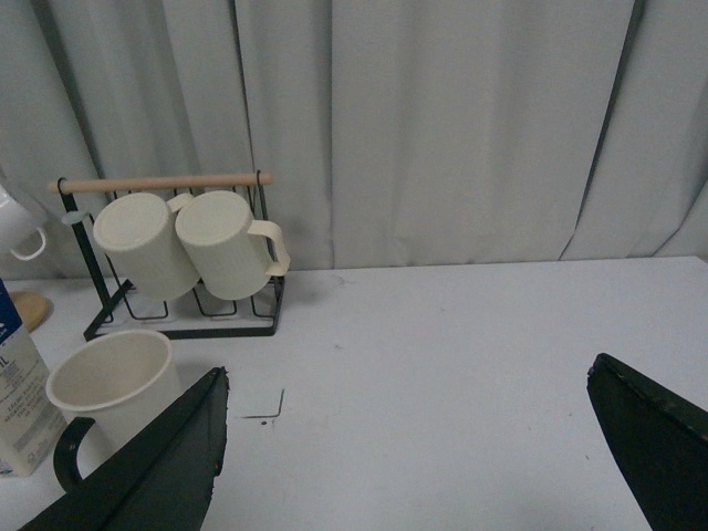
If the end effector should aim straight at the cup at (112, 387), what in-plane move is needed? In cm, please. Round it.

23 cm to the left and 23 cm down

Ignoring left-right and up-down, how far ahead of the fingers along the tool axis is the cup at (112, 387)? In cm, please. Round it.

22 cm

